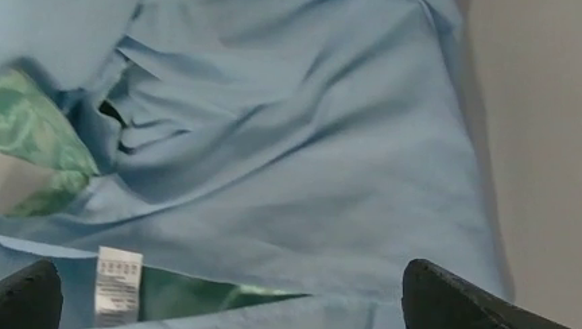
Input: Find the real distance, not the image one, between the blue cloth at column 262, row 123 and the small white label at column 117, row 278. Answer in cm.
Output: 14.9 centimeters
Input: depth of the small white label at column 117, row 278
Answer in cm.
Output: 38.3 centimeters
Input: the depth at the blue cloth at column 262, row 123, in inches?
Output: 16.5 inches
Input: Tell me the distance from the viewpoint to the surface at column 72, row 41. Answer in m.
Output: 0.374 meters
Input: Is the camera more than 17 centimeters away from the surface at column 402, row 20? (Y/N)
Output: Y
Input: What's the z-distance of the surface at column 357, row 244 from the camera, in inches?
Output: 14.8 inches
